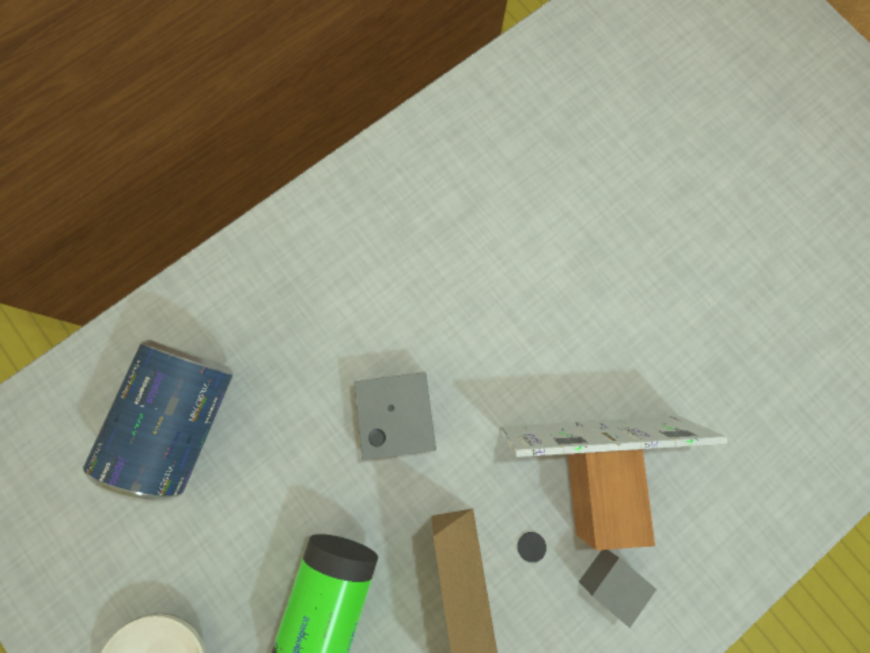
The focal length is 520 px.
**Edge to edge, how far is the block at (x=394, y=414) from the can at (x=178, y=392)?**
10.1 cm

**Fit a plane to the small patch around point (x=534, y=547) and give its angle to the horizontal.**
0°

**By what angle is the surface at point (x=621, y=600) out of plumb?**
90°

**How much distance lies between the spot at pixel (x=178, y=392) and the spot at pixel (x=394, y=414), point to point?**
16.6 cm

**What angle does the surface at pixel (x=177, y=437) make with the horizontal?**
50°

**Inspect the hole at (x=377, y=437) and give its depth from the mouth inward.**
1.1 cm

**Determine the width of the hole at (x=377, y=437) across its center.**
1.5 cm

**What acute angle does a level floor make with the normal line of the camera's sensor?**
79°

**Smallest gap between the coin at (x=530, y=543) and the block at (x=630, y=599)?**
3.5 cm

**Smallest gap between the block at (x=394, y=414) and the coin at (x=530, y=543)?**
10.3 cm

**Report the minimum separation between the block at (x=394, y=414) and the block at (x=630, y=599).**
16.2 cm

